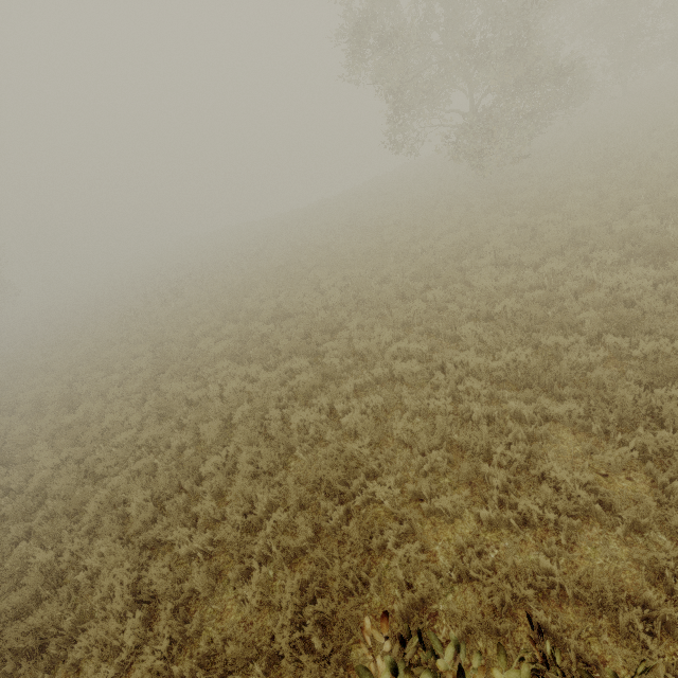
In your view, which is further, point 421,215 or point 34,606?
point 421,215

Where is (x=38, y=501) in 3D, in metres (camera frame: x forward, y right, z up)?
(8.43, -7.47, -4.04)

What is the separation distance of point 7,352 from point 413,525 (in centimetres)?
3372

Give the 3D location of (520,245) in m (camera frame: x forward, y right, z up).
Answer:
(11.03, 5.91, 3.05)

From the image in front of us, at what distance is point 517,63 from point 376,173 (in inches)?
1298

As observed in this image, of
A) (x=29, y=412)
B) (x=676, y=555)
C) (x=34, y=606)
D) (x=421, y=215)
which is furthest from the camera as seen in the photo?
(x=421, y=215)

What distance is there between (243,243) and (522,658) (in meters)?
31.3

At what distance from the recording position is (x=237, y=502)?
19.8 feet

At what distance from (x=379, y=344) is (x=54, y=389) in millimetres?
14043

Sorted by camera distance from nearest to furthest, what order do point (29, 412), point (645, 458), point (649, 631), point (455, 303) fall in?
1. point (649, 631)
2. point (645, 458)
3. point (455, 303)
4. point (29, 412)

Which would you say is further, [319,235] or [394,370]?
[319,235]

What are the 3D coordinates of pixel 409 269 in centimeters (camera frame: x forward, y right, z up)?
(1236, 257, 253)

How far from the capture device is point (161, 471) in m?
7.54

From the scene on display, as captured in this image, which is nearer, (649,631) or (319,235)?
(649,631)

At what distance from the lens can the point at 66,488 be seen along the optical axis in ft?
26.3

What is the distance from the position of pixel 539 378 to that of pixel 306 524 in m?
4.73

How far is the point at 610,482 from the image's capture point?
14.7ft

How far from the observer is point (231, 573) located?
197 inches

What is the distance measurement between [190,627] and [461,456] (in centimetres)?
464

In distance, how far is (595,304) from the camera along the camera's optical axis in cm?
725

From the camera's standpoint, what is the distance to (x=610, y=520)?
13.6 ft

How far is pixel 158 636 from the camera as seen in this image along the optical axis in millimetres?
4664
